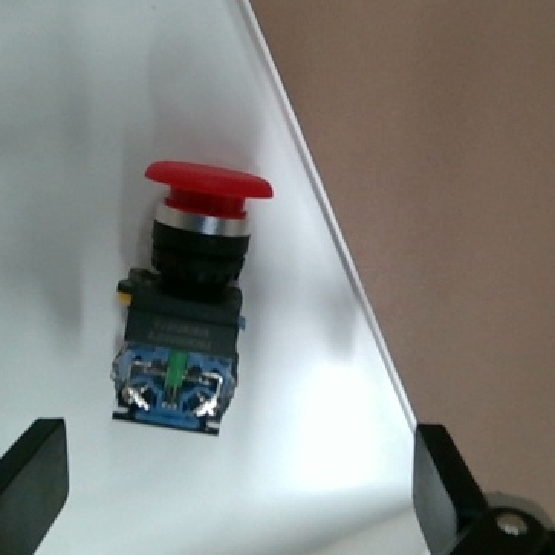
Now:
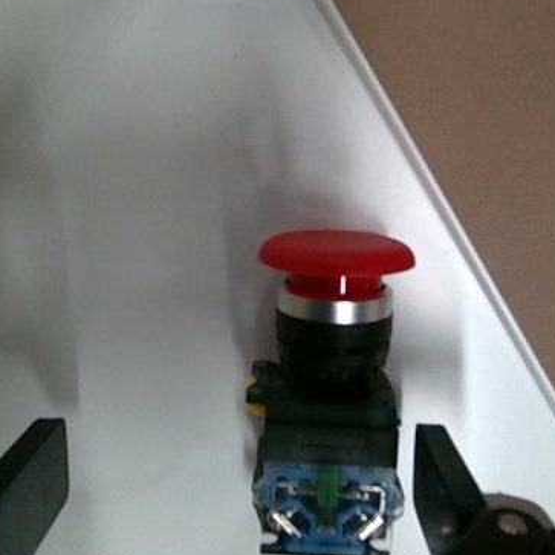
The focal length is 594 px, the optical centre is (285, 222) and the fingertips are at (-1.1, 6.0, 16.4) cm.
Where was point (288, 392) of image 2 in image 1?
[154, 289]
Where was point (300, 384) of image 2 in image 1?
[165, 283]
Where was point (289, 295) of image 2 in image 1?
[166, 208]
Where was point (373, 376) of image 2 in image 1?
[227, 284]
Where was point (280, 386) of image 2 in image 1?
[150, 285]
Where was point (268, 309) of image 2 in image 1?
[149, 223]
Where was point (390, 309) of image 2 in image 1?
[248, 232]
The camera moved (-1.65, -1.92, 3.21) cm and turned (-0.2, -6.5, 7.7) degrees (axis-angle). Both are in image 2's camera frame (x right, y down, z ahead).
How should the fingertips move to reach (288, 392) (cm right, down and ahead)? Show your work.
Same point in image 1: (154, 289)
Lens distortion: small
Corrected for the turn = (154, 289) rotated by (0.2, 6.5, -7.7) degrees = (233, 298)
Parallax in y = 298 - 392 = -94 px
Pixels from centre = 298 - 222 = 76 px
Depth = (focal length * move down - pixels from centre * move ahead) / parallax = (594 * (-1.92) - 76 * 3.21) / (-94) = (-1140.48 - 243.96) / (-94) = -1384.44 / (-94) = 14.7 cm
Right of the camera = (x - centre x) * depth / focal length = (288 - 285) * 14.7 / 594 = 0.1 cm
Down from the camera = (y - centre y) * depth / focal length = (392 - 222) * 14.7 / 594 = 4.2 cm
From the fingertips = (right, down, depth) - fingertips = (0.1, 4.2, 14.7) - (-1.1, 6.0, 16.4) = (1.2, -1.8, -1.7) cm
Is that point where the fingertips would close? no
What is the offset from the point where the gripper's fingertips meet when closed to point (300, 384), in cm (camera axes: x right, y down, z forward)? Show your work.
Same point in image 1: (165, 283)
Lens distortion: small
Corrected for the turn = (165, 283) rotated by (0.2, 6.5, -7.7) degrees = (243, 291)
Parallax in y = 291 - 384 = -93 px
Pixels from centre = 291 - 222 = 69 px
Depth = (focal length * move down - pixels from centre * move ahead) / parallax = (594 * (-1.92) - 69 * 3.21) / (-93) = (-1140.48 - 221.49) / (-93) = -1361.97 / (-93) = 14.6 cm
Right of the camera = (x - centre x) * depth / focal length = (300 - 285) * 14.6 / 594 = 0.4 cm
Down from the camera = (y - centre y) * depth / focal length = (384 - 222) * 14.6 / 594 = 4.0 cm
From the fingertips = (right, down, depth) - fingertips = (0.4, 4.0, 14.6) - (-1.1, 6.0, 16.4) = (1.5, -2.0, -1.8) cm
Is that point where the fingertips would close? no
